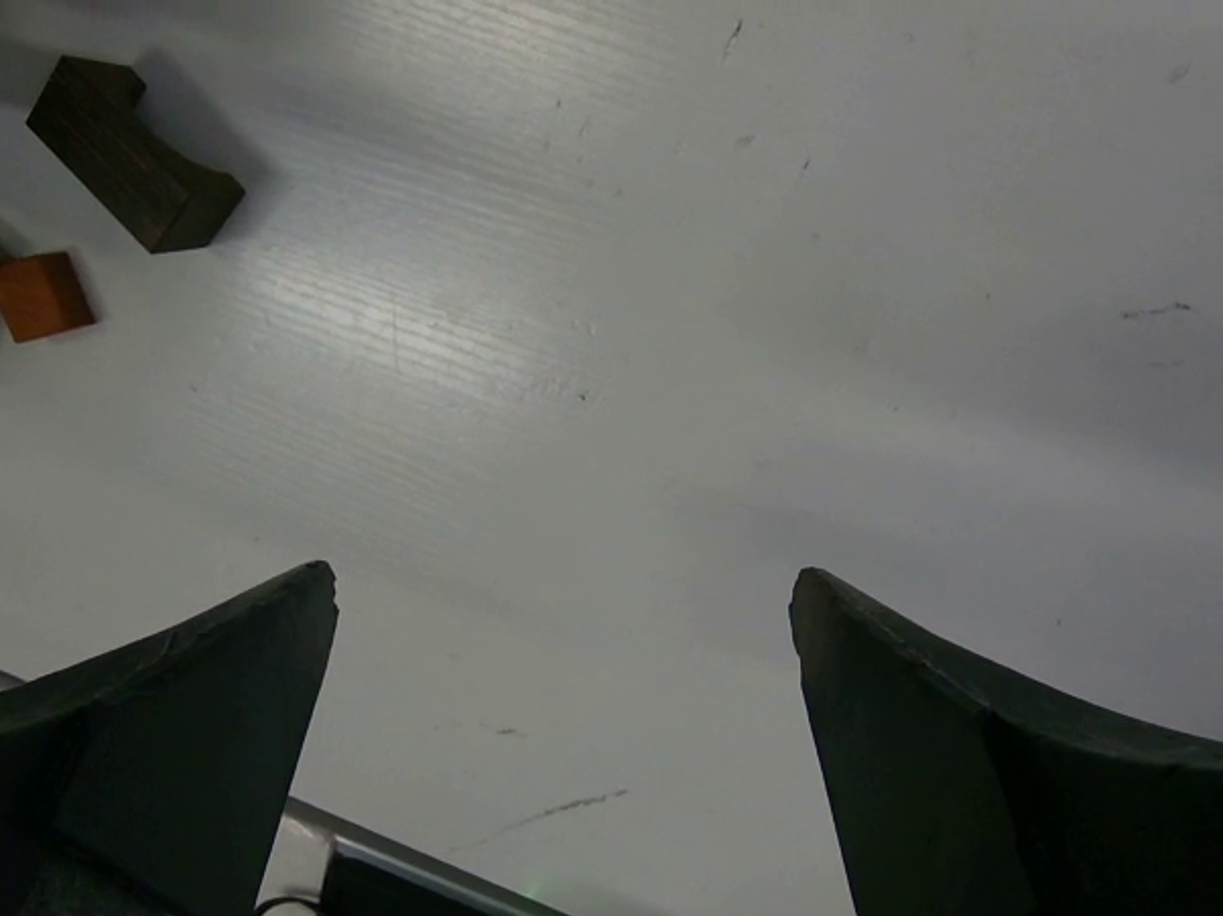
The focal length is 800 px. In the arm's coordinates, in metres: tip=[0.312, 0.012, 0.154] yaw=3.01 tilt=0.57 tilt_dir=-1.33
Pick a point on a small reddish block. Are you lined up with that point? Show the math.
Small reddish block: at (41, 303)
Spot straight below the gripper: (671, 398)
Error right in the image: about -0.247 m
Error up in the image: about 0.030 m
Image right, in the arm's axes = (cos(yaw), sin(yaw)) = (cos(3.01), sin(3.01)) = (-0.991, 0.131)
Image up, in the arm's axes = (-sin(yaw), cos(yaw)) = (-0.131, -0.991)
Move = error right * image right + error up * image up = -0.247 * (-0.991, 0.131) + 0.030 * (-0.131, -0.991) = (0.241, -0.062) m
Target = tip + move = (0.312, 0.012) + (0.241, -0.062) = (0.553, -0.050) m
Length of the move = sqrt(0.241^2 + (-0.062)^2) = 0.249 m
Lined up (within 0.02 m)? 0.249 >= 0.02, so no
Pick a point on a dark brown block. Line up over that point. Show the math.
Dark brown block: at (173, 202)
Spot straight below the gripper: (671, 398)
Error right in the image: about -0.165 m
Error up in the image: about 0.067 m
Image right, in the arm's axes = (cos(yaw), sin(yaw)) = (cos(3.01), sin(3.01)) = (-0.991, 0.131)
Image up, in the arm's axes = (-sin(yaw), cos(yaw)) = (-0.131, -0.991)
Move = error right * image right + error up * image up = -0.165 * (-0.991, 0.131) + 0.067 * (-0.131, -0.991) = (0.155, -0.088) m
Target = tip + move = (0.312, 0.012) + (0.155, -0.088) = (0.467, -0.076) m
Length of the move = sqrt(0.155^2 + (-0.088)^2) = 0.178 m
Already lined up (within 0.02 m)? 0.178 >= 0.02, so no
